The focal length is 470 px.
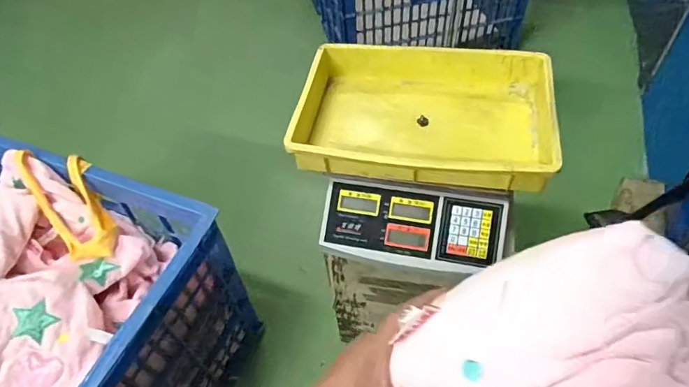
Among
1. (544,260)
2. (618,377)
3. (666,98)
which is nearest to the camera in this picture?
(618,377)

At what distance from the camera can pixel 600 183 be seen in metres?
1.456

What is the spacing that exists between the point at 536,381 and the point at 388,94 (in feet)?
1.848

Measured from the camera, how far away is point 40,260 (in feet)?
2.795

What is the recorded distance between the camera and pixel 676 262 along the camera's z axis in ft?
0.989

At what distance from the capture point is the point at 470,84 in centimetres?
75.7

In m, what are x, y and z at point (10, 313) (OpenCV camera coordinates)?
(-0.485, 0.174, 0.684)

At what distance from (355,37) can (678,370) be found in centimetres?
133.6

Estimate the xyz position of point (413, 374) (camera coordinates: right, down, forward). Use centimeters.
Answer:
(5.3, 14.1, 36.4)

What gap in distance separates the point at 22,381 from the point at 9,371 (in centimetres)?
2.2

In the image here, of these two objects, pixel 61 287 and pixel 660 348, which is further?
pixel 61 287

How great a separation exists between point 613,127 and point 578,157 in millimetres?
135

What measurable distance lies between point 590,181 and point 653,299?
1.322 metres

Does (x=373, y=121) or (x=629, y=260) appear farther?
(x=373, y=121)

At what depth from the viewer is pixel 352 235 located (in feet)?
2.287

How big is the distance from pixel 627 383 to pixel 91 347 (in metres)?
0.707

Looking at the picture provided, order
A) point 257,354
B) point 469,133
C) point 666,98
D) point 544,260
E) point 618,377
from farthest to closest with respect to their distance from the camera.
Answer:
1. point 666,98
2. point 257,354
3. point 469,133
4. point 544,260
5. point 618,377

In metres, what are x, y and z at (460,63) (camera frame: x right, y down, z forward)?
(0.190, -0.214, 0.771)

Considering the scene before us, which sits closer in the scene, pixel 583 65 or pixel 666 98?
pixel 666 98

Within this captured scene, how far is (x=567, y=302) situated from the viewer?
1.037 ft

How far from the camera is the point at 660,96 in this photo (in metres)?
1.313

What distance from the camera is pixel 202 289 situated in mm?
805

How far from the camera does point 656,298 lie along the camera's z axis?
0.298 m
